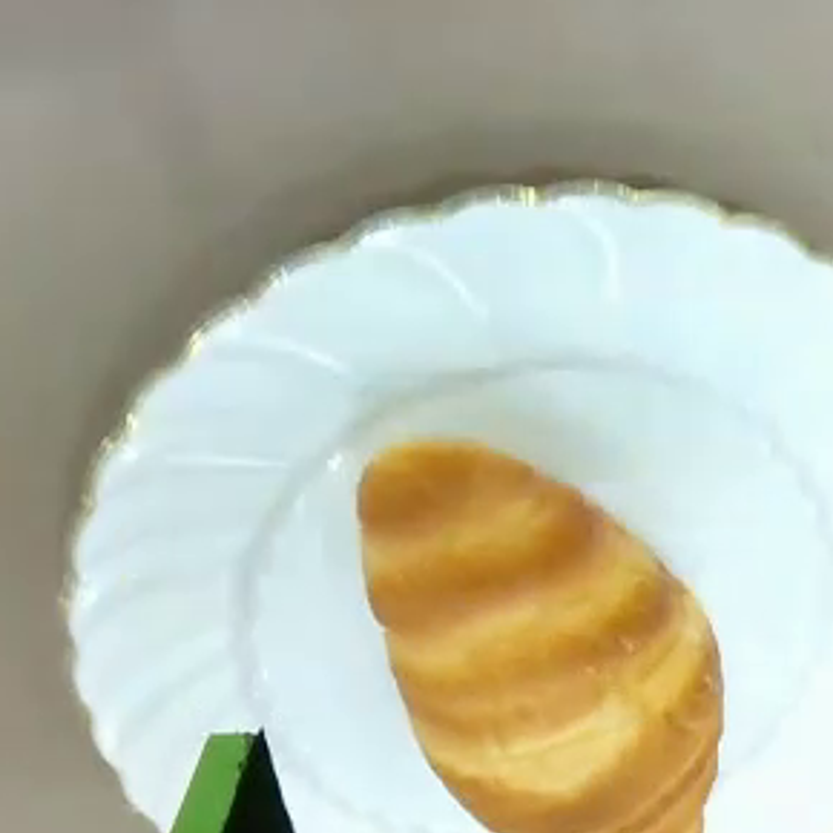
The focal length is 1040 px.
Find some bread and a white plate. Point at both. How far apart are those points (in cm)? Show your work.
Bread: pixel (555, 659), depth ≈ 20.6 cm
White plate: pixel (644, 343), depth ≈ 21.2 cm
Gap in the image plane ≈ 6.7 cm
Depth gap = 21.2 - 20.6 = 0.6 cm
Distance = √(gap in the image plane² + depth gap²) = √(6.7² + 0.6²) = 6.7 cm
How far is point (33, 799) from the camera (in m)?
0.263
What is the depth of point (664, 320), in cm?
20.9
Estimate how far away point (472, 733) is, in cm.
21.0
